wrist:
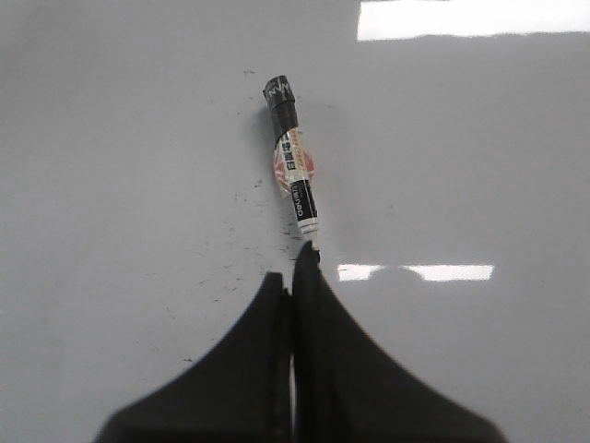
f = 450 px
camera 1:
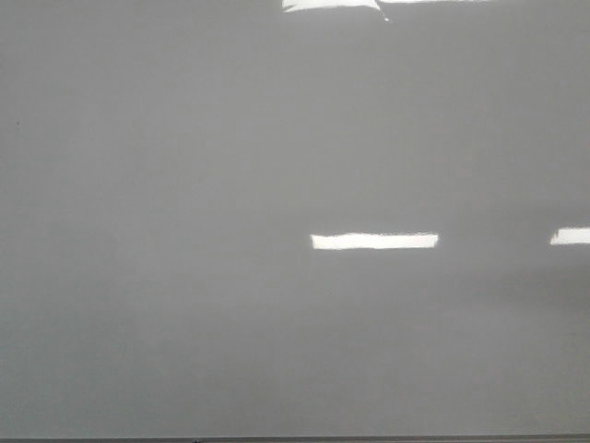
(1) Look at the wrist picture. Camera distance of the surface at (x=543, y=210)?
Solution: About 13.2 inches
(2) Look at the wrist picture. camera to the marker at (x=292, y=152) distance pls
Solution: About 12.7 inches
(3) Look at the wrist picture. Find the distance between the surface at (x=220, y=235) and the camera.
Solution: About 13.3 inches
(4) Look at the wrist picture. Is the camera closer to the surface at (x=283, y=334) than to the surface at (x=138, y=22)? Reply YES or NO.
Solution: YES
